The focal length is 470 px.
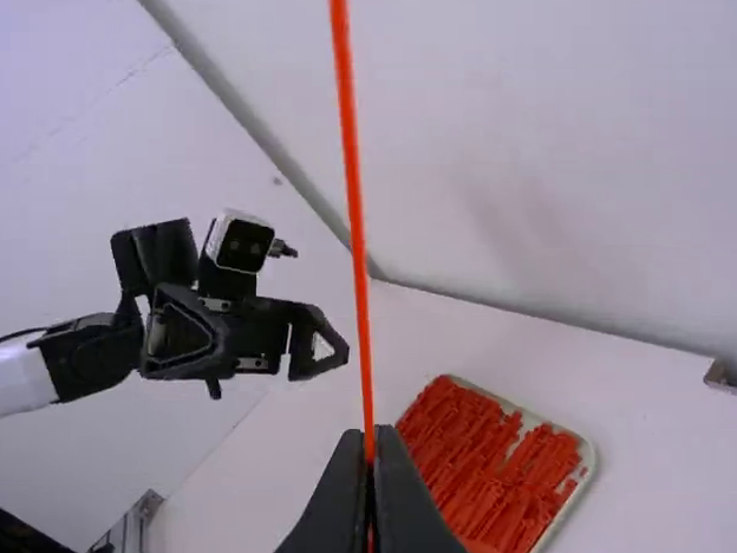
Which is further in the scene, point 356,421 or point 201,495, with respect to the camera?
point 201,495

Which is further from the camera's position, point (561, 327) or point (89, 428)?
point (89, 428)

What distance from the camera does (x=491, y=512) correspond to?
0.435 meters

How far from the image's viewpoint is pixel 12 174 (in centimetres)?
75.9

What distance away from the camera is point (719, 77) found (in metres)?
0.281

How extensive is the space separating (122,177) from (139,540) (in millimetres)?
642

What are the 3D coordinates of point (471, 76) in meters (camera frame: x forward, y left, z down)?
(0.432, -0.096, -0.186)

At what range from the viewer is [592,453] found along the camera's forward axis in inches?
16.52

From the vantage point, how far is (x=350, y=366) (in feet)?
2.746

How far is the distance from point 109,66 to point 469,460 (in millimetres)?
852

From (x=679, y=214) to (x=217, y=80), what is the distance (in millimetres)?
836

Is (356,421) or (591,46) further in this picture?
(356,421)

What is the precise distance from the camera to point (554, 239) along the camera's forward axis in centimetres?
51.0

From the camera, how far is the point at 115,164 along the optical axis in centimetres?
82.2

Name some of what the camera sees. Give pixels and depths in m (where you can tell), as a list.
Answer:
- tie [357, 229]
- table [311, 408]: 0.814 m

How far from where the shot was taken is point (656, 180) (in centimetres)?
36.2

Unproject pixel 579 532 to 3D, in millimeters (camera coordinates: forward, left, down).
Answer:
(387, -180, 218)

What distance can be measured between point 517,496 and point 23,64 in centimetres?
95.0
